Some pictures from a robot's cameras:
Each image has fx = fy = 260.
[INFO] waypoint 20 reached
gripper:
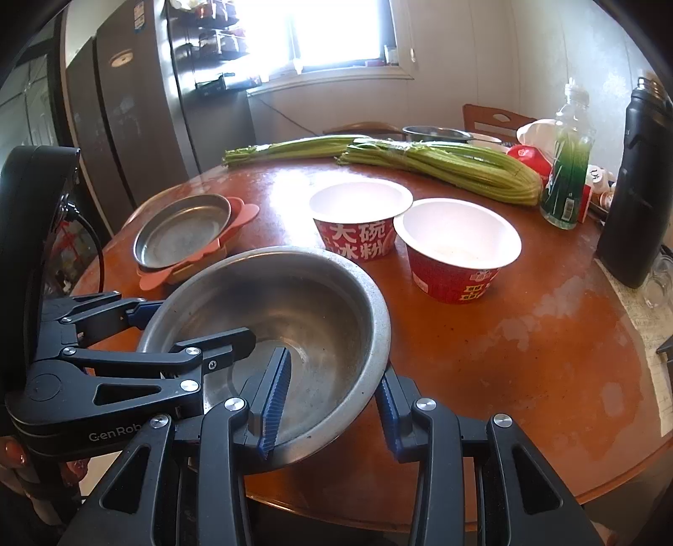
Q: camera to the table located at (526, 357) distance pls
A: 14.9 cm
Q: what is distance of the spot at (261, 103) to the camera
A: 117.1 cm
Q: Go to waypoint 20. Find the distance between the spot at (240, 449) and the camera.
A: 6.5 cm
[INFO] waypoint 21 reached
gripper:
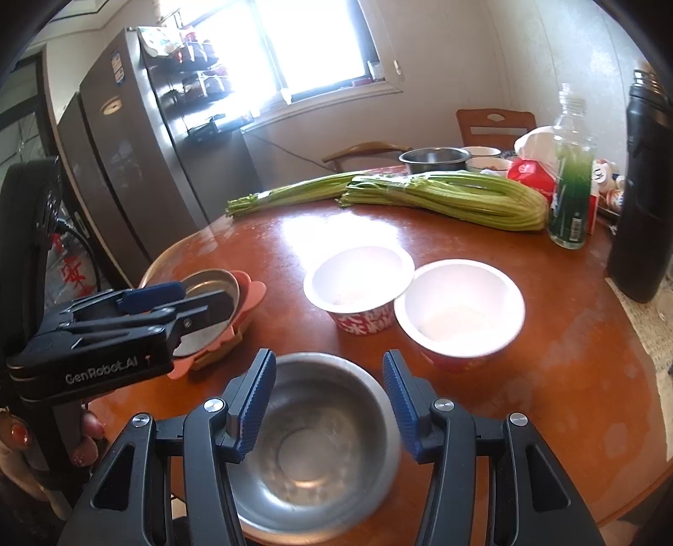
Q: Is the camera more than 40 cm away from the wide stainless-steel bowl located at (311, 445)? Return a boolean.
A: false
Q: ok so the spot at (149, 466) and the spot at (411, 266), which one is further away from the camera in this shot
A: the spot at (411, 266)
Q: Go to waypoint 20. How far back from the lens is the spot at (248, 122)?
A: 120.4 cm
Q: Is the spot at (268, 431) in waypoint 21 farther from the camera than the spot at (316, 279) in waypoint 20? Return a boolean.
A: true
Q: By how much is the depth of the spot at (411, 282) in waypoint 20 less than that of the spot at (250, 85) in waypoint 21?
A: 91.9 cm
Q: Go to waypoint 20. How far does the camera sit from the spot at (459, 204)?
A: 21.8 cm
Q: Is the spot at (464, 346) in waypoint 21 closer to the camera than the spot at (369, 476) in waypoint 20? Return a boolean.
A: false
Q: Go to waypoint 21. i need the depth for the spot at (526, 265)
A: 26.1 cm
